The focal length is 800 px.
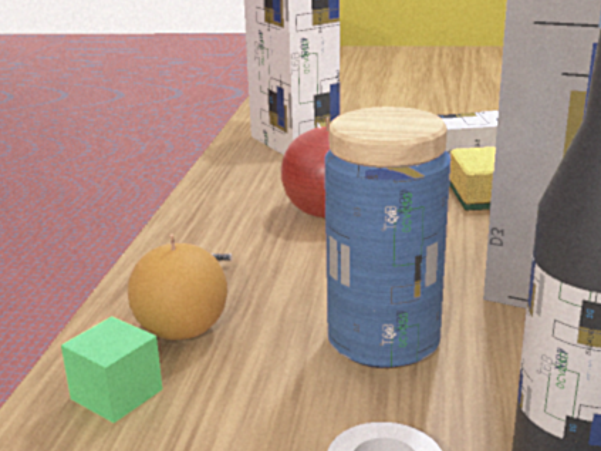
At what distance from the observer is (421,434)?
0.394 meters

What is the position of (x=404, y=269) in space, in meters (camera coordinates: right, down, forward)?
(0.057, 0.024, 0.443)

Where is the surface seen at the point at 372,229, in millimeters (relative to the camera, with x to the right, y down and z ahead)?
(39, 2, 434)

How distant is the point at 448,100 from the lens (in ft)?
3.206

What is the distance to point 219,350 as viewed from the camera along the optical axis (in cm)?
49.9

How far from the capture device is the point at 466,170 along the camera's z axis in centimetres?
67.2

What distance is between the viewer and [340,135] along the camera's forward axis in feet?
1.409

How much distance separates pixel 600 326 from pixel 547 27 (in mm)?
201

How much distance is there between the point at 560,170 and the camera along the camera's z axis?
1.094ft

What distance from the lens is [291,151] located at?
0.650 meters

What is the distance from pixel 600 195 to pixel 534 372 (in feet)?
0.295

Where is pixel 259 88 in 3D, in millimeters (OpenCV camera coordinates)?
(-43, -141, 830)

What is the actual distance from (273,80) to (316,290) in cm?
30.4

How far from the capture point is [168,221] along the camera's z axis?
67.9 cm

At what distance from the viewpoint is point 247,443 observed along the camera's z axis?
0.420m
